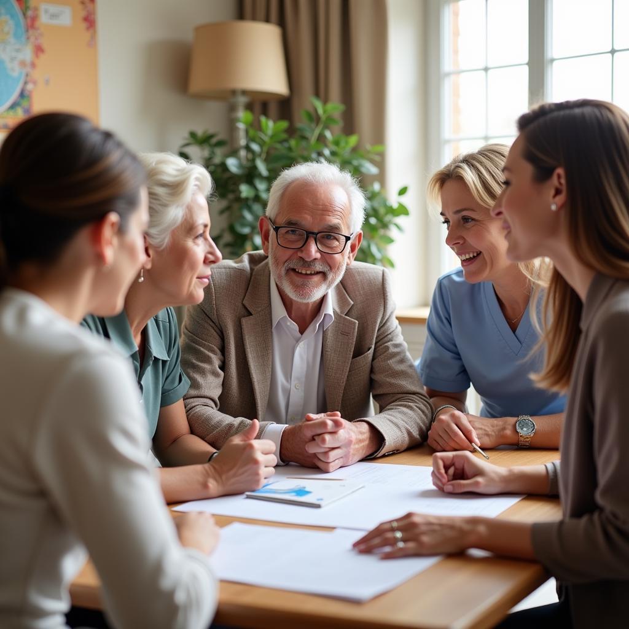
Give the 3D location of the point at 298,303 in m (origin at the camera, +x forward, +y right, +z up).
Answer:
(2.30, -0.04, 0.03)

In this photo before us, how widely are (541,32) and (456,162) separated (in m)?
1.93

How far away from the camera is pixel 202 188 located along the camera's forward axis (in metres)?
1.94

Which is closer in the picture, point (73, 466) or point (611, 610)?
point (73, 466)

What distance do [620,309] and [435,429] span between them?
862mm

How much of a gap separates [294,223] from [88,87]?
7.07 feet

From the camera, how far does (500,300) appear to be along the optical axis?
2332 millimetres

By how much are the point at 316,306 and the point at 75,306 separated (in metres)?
1.31

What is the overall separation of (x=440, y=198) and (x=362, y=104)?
1.94m

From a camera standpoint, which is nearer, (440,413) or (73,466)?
(73,466)

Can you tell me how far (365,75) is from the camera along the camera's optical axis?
13.6 ft

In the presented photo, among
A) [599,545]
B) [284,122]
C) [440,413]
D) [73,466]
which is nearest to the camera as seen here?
[73,466]

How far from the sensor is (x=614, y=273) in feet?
4.25

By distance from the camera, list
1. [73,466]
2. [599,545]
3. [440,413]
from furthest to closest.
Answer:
[440,413] > [599,545] > [73,466]

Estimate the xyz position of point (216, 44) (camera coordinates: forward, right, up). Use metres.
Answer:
(4.02, -0.48, 1.32)

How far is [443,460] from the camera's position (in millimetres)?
1638

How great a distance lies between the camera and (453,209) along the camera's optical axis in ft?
7.52

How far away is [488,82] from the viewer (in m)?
4.14

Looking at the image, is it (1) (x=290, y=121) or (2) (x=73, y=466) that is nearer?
(2) (x=73, y=466)

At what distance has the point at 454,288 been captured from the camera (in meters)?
2.38

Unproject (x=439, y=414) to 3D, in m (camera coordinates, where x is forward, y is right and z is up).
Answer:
(2.14, 0.33, -0.26)

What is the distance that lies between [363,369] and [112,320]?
2.50 feet

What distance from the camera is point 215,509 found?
5.03 ft
